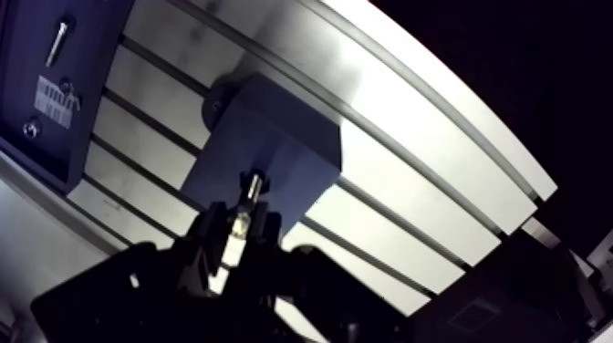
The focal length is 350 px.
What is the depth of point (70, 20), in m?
0.22
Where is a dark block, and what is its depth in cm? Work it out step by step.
Pixel: (275, 137)
Edges: (211, 134), (338, 176)
Apparent size = √((338 − 211)² + (176 − 134)²) = 134 px
Actual size ≈ 7.6 cm
Depth = focal length × actual size / apparent size = 350 × 7.6 / 134 = 19.9 cm
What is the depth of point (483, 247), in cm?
30.6
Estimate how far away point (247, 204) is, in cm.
18.3
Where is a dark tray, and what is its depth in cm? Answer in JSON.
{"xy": [36, 104], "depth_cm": 26.0}
